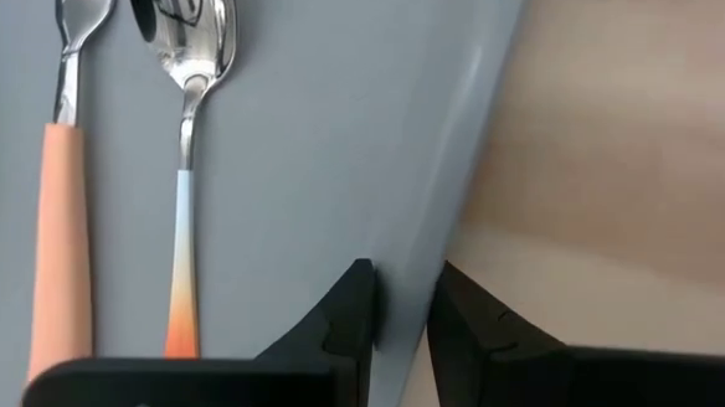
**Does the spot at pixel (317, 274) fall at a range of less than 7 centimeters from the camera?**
Nope.

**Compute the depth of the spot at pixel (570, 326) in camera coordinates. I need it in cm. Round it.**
11 centimeters.

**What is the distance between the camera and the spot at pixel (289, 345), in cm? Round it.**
6 centimeters.

